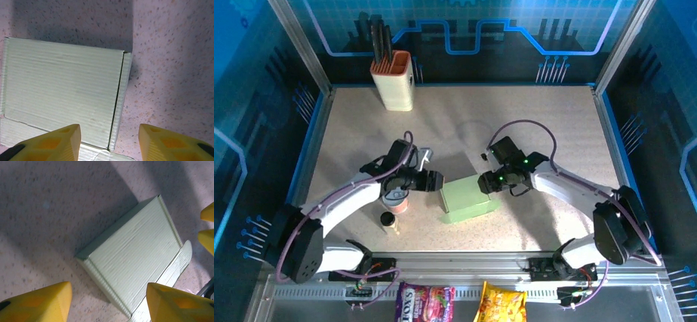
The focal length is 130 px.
Query: Find the depth of the surface at (179, 279). (Unit: cm)
Result: 28.6 cm
Query: Tell me which of the surface at (167, 279) and the box near (133, 258) sits nearer to the lens.
Result: The box near (133, 258)
Query: Which is the more distant of the surface at (112, 200) and the surface at (196, 168)?
Result: The surface at (196, 168)
Query: Please report the distance between the lens and the surface at (39, 292). (Unit: cm)
Result: 7.2 cm
Query: Tell me how far into the scene the surface at (188, 267) sits, measured from the camera. (Unit: cm)
Result: 30.5 cm
Query: Where along the depth axis is the surface at (137, 270), counting from the camera, in cm?
Result: 17.5 cm
